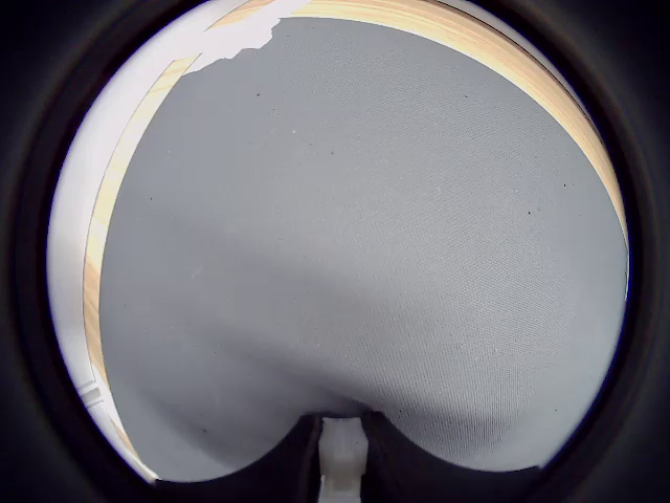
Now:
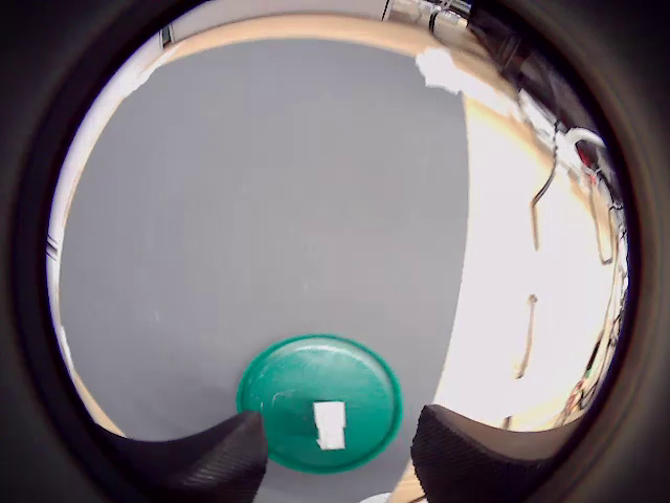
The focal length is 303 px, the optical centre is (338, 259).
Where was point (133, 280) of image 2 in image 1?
out of view
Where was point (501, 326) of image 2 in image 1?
out of view
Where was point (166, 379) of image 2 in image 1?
out of view
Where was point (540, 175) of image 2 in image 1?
out of view
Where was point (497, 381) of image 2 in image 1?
out of view
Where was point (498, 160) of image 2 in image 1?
out of view
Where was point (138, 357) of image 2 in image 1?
out of view
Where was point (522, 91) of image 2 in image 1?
out of view
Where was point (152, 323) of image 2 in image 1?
out of view
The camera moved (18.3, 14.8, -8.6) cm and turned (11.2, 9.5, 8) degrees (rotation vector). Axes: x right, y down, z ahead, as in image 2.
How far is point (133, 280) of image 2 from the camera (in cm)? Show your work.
Match in image 1: out of view, so can't triangulate
Depth ~ 13.6 cm
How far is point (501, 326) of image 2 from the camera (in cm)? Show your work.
Match in image 1: out of view, so can't triangulate
Depth ~ 14.9 cm
